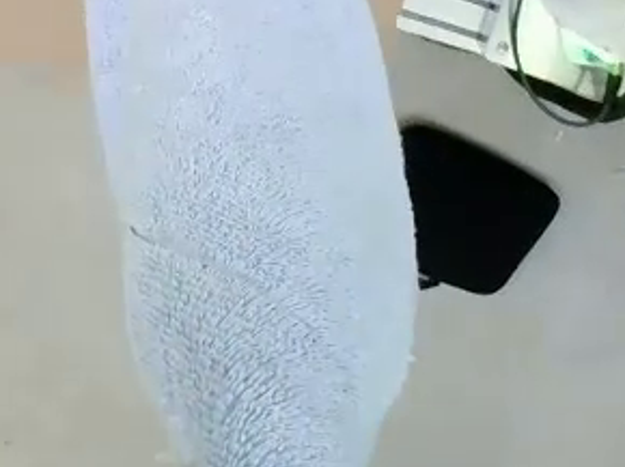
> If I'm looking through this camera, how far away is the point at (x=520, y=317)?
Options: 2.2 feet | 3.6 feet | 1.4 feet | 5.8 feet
5.8 feet
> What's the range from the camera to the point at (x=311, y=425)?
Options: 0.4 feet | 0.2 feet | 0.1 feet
0.4 feet
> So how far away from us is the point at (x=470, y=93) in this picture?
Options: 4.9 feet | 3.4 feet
4.9 feet
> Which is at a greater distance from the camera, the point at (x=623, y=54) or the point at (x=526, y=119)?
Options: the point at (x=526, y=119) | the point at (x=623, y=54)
the point at (x=526, y=119)
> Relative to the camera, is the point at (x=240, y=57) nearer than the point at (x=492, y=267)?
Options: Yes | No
Yes
